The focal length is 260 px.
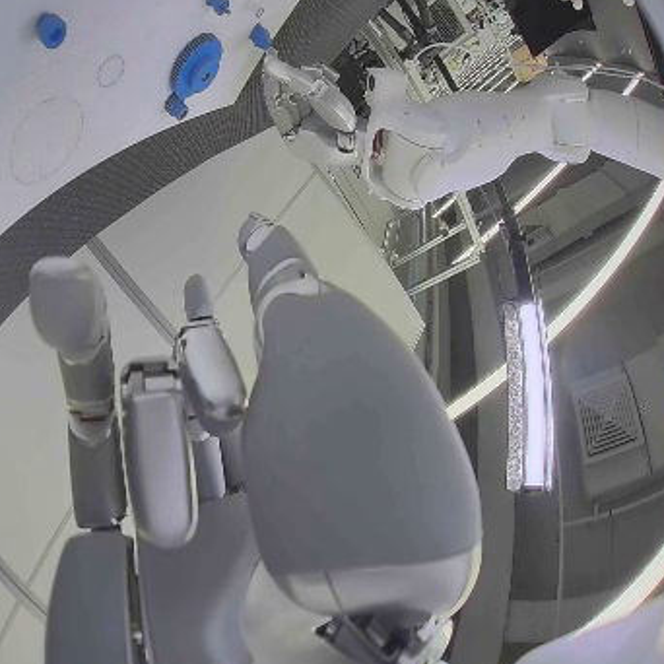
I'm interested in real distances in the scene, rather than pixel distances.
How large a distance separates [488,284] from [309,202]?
2.592 m

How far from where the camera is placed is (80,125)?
0.119 meters

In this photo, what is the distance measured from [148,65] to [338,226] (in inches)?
49.68

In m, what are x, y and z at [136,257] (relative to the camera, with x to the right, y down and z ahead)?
(-0.638, -0.208, 0.695)

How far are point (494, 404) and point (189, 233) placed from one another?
2.655 metres

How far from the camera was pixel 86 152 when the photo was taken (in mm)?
147

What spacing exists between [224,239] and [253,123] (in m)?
0.521

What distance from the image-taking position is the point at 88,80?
0.097 m

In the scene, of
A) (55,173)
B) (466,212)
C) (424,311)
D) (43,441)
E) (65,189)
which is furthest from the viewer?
(424,311)

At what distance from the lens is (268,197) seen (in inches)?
45.74

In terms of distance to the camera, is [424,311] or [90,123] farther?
[424,311]

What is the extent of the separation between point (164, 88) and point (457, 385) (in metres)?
2.899

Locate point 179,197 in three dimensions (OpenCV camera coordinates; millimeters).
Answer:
(-566, -427, 840)

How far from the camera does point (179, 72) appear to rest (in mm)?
173

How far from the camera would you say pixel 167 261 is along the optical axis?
30.69 inches

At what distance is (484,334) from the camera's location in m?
2.683

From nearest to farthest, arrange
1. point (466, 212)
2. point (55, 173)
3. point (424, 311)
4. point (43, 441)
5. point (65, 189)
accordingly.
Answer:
point (55, 173) → point (65, 189) → point (43, 441) → point (466, 212) → point (424, 311)

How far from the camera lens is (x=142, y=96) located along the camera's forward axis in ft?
0.541

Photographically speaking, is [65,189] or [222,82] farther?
[222,82]

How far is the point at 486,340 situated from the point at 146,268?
9.785ft

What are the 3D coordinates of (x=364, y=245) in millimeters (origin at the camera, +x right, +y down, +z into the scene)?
(182, -374, 1417)

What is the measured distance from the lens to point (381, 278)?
144.7 centimetres

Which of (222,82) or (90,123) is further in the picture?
(222,82)
